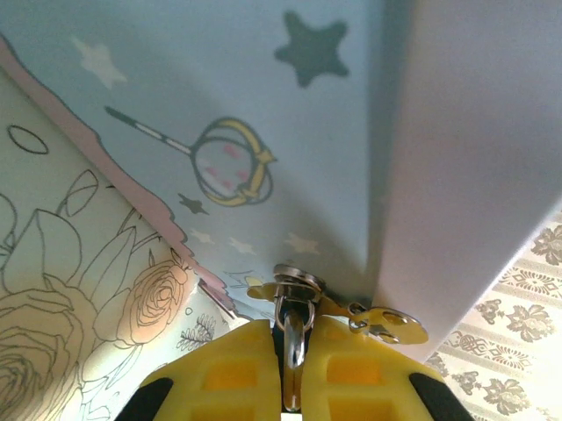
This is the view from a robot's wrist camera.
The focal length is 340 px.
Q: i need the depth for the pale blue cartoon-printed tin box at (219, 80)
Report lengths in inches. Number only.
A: 1.7
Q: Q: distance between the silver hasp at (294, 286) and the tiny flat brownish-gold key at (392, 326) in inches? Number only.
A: 1.0
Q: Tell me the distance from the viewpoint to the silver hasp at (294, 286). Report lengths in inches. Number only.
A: 3.1
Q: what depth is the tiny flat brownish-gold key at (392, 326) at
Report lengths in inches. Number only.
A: 3.2
